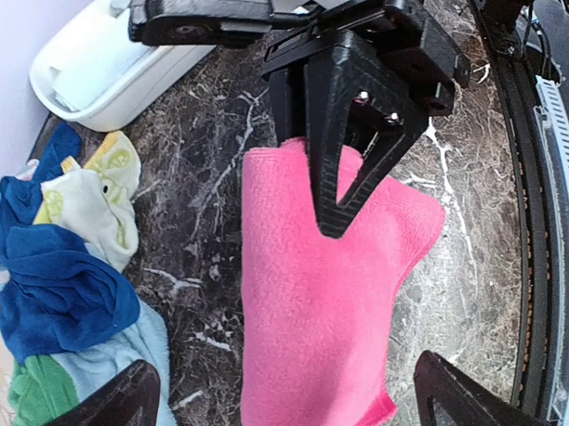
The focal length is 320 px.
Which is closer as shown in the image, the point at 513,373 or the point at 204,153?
the point at 513,373

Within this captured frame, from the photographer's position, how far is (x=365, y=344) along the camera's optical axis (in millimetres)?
135

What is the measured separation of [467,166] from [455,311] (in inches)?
6.47

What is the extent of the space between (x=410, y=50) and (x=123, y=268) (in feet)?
1.083

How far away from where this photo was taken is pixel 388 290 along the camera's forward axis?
0.146 m

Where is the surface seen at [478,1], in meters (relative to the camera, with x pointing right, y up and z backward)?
(0.354, 0.383, -0.416)

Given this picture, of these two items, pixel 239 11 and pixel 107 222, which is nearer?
pixel 239 11

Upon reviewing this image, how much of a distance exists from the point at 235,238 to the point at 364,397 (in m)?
0.218

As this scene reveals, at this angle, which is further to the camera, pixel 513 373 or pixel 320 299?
pixel 513 373

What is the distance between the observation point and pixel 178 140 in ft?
1.229

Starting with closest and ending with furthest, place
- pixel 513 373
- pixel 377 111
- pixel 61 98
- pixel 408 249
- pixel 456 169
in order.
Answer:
pixel 377 111 < pixel 408 249 < pixel 513 373 < pixel 456 169 < pixel 61 98

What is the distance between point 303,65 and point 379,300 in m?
0.115

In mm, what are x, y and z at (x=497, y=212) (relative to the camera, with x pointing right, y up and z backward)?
(239, 1, -303)

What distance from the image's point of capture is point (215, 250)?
32.3cm

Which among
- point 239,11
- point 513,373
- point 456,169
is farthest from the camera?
point 456,169

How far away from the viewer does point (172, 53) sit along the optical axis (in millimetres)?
349

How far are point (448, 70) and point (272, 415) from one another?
0.557 feet

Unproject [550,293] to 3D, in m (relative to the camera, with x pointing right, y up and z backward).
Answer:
(0.299, -0.091, -0.263)

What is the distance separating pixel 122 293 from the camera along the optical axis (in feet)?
0.875

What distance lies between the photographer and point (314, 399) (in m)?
0.128

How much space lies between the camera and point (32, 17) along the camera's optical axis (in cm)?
35.4

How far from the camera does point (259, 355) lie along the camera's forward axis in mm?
127

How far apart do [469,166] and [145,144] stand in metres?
0.398
